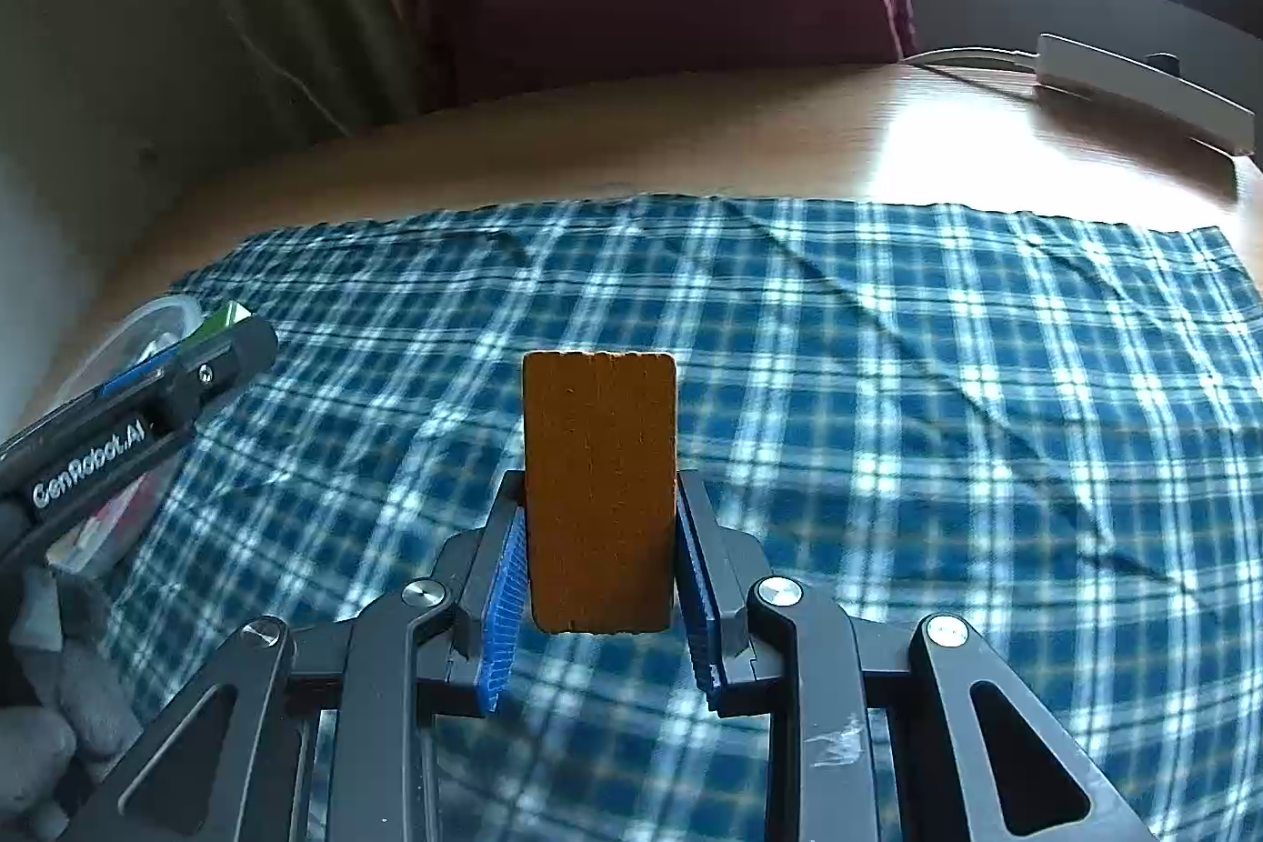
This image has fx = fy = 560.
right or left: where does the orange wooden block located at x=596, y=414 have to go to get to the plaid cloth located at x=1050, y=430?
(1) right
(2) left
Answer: (1) right
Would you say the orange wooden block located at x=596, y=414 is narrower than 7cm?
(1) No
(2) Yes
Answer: (2) Yes
